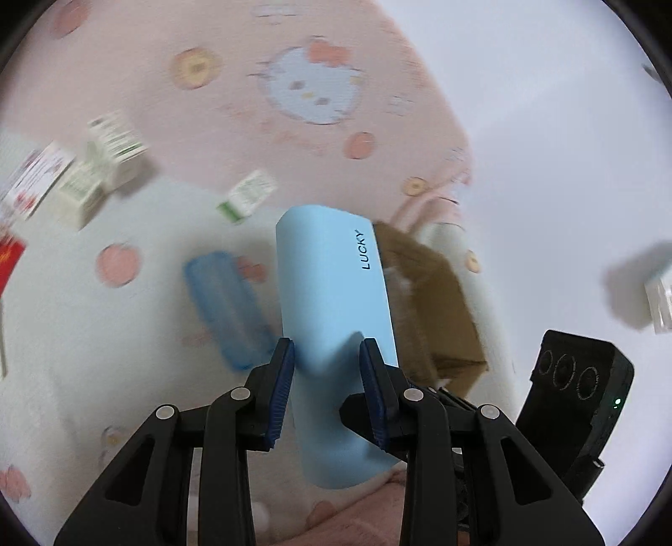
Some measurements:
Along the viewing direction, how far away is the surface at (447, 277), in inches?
around 19.8 in
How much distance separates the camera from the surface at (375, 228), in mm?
around 305 mm
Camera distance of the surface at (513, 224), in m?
around 0.545 m
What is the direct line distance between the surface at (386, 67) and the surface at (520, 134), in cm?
around 47.0 cm
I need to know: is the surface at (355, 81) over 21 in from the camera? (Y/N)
N
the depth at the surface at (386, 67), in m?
around 0.342 m
